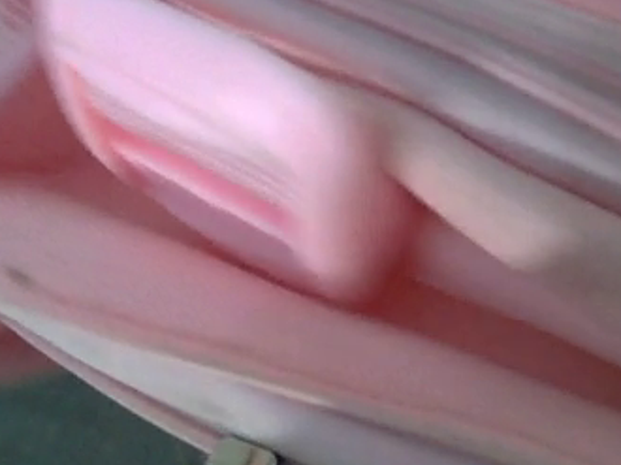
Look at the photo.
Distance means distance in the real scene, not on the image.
Query: What's the straight distance from point (x=431, y=437) over to point (x=125, y=294)?
Result: ~1.3 inches.
Query: How far is point (x=525, y=223) from me, looking through this camera?
Result: ~2.6 inches.
Query: Can you estimate how far point (x=110, y=226) is from point (x=525, y=223)?
Result: ~1.7 inches.
Query: How much is the distance from point (x=567, y=255) to point (x=245, y=388)?
Result: ~1.3 inches.
